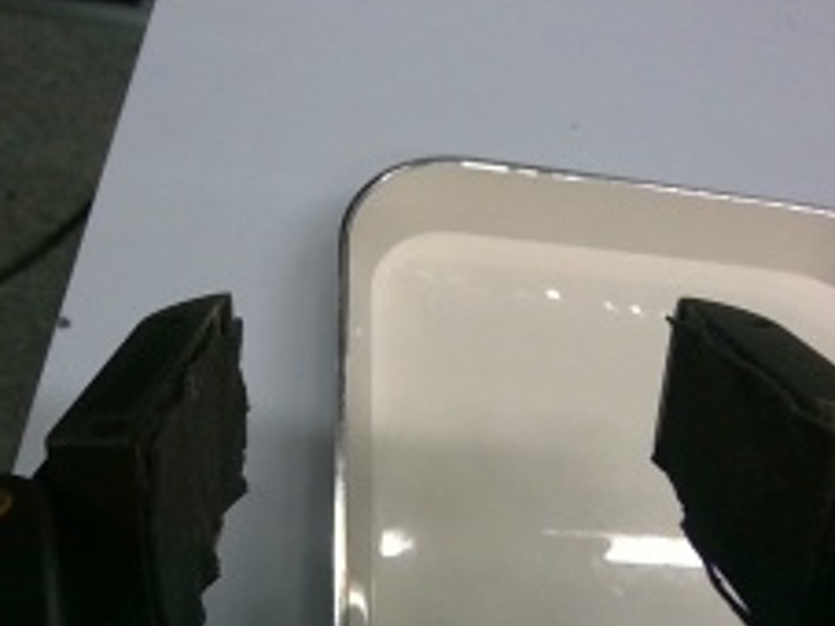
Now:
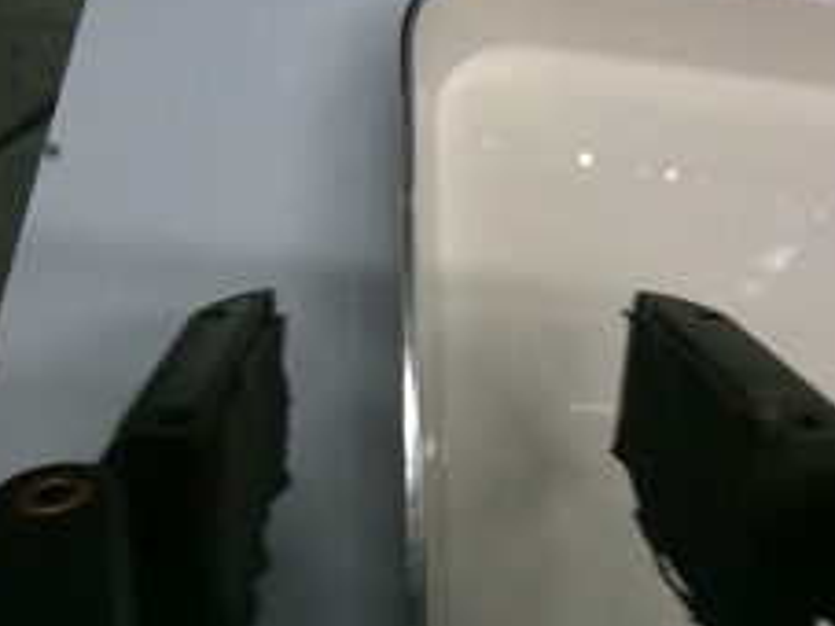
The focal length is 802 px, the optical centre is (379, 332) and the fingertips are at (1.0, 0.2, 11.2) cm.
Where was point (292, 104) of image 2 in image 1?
[257, 284]
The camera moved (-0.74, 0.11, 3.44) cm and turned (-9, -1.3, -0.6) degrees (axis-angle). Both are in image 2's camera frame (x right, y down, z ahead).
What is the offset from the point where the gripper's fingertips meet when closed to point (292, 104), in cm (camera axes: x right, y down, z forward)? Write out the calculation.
In image 1: (257, 284)
Lens distortion: small
Without the rotation = (257, 284) rotated by (9, 1.3, 0.6) degrees = (274, 154)
Shift in y = 154 - 104 = 50 px
Pixels from centre = 154 - 332 = -178 px
Depth = (focal length * move down - pixels from centre * move ahead) / shift = (802 * 0.11 - (-178) * 3.44) / 50 = (88.22 - (-612.32)) / 50 = 700.54 / 50 = 14.0 cm
Right of the camera = (x - centre x) * depth / focal length = (292 - 379) * 14.0 / 802 = -1.5 cm
Down from the camera = (y - centre y) * depth / focal length = (104 - 332) * 14.0 / 802 = -4.0 cm
Offset = (right, down, depth) - fingertips = (-1.5, -4.0, 14.0) - (1.0, 0.2, 11.2) = (-2.5, -4.2, 2.8) cm
Between the fingers? no
